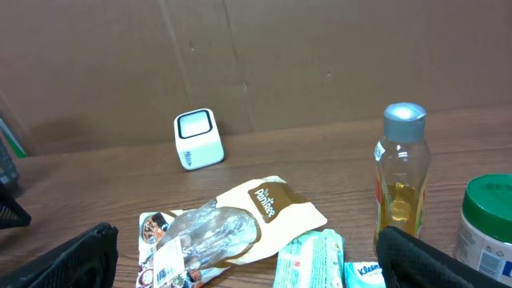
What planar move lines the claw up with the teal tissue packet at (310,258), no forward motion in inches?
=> Translate 2.2 in right and 5.7 in down.
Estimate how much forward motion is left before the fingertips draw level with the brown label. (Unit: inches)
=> 8.5 in more.
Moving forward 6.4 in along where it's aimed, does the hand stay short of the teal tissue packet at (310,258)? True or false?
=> False.
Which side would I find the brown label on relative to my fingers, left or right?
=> Right!
